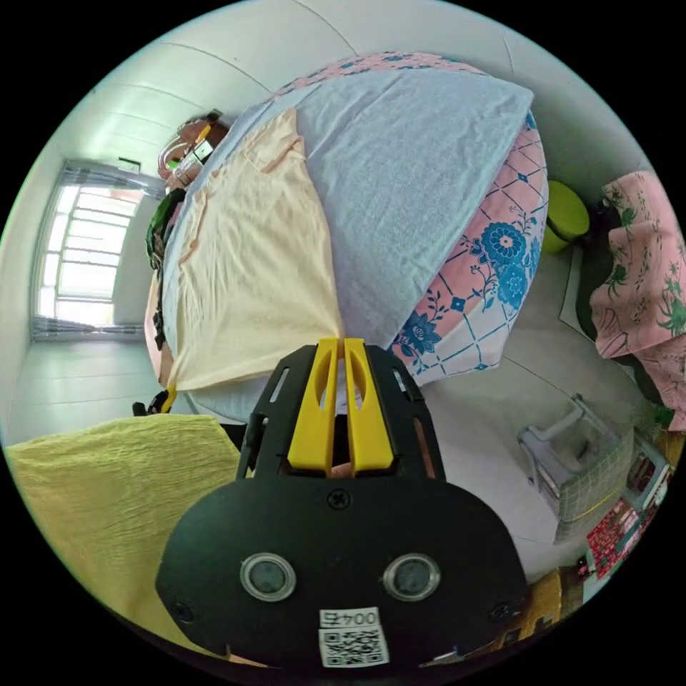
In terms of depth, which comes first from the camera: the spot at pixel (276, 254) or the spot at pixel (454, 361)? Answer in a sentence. Of the two, the spot at pixel (276, 254) and the spot at pixel (454, 361), the one nearest the camera is the spot at pixel (454, 361).
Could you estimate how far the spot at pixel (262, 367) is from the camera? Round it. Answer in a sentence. The distance between the lens and the spot at pixel (262, 367) is 30 cm.
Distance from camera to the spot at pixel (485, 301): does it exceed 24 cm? no
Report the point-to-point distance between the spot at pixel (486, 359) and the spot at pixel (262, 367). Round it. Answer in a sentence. The estimated distance from the spot at pixel (262, 367) to the spot at pixel (486, 359) is 31 cm.
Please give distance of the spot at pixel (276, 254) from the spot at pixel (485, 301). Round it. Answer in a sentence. The spot at pixel (276, 254) and the spot at pixel (485, 301) sit about 29 cm from each other.
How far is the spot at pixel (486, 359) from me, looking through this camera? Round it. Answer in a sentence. The camera depth at the spot at pixel (486, 359) is 19 cm.
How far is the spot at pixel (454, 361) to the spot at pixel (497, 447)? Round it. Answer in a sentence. The distance from the spot at pixel (454, 361) to the spot at pixel (497, 447) is 109 cm.
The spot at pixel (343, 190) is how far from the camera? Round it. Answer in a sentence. The image puts the spot at pixel (343, 190) at a depth of 23 cm.
